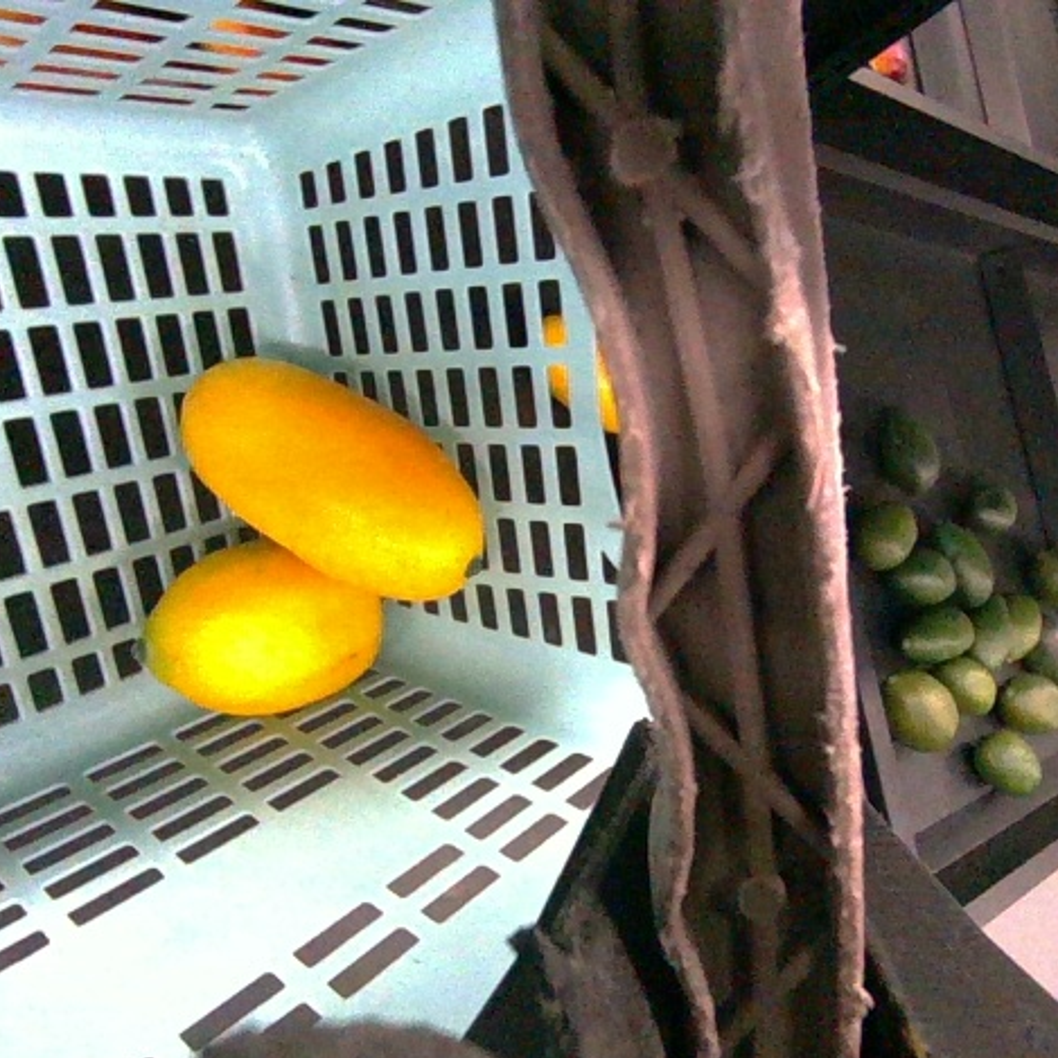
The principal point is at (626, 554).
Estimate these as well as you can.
Question: Hey, could you tell me where the shorter oval lemon sits relative to the gripper camera? Give me x, y, z in mm, with the axes defined as x right, y down, z forward.
Answer: (-117, 24, 286)

Question: The camera defines the axes x right, y down, z forward. What's the position of the longer mango relative to it in mm?
Answer: (-90, -23, 280)

